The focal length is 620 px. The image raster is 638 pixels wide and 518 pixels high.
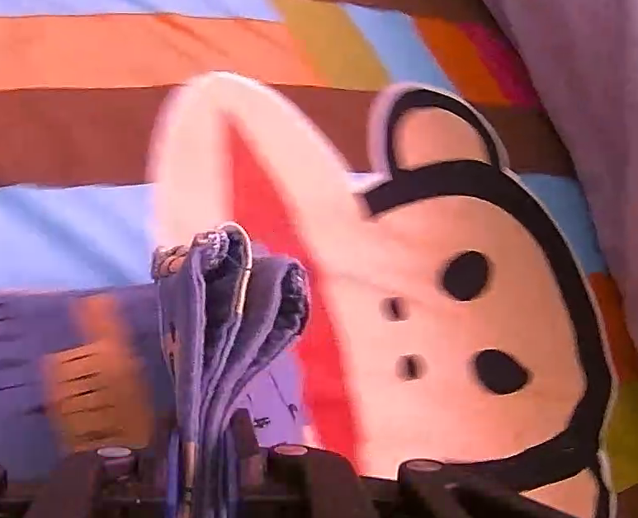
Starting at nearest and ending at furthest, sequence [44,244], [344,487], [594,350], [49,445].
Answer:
[344,487]
[49,445]
[44,244]
[594,350]

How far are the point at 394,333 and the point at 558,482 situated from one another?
0.506 ft

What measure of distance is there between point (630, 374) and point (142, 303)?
37.3cm

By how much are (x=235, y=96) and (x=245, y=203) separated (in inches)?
2.94

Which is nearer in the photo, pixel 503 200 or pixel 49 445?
pixel 49 445

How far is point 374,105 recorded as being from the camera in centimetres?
41.5

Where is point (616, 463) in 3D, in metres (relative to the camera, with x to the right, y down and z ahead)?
(0.227, 0.146, 0.397)

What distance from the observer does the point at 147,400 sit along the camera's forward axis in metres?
0.27

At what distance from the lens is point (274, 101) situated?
1.243 feet

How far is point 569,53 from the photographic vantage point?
1.420 feet

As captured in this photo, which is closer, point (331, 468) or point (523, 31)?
point (331, 468)

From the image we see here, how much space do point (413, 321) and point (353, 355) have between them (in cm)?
4.9

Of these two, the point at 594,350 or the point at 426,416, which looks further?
the point at 594,350

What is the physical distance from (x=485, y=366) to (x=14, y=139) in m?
0.31

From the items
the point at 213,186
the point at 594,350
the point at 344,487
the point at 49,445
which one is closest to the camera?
the point at 344,487

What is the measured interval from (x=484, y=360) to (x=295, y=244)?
14.2cm

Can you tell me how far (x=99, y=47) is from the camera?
1.113ft

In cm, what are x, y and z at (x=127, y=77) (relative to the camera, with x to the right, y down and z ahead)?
(-11.1, -10.9, 34.0)

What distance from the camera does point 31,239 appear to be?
0.913 feet

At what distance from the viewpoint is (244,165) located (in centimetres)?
35.2

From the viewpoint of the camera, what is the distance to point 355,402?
327 mm

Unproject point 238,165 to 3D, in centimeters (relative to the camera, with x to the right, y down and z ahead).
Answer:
(-4.6, -5.4, 35.0)

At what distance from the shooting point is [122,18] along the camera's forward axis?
13.96 inches
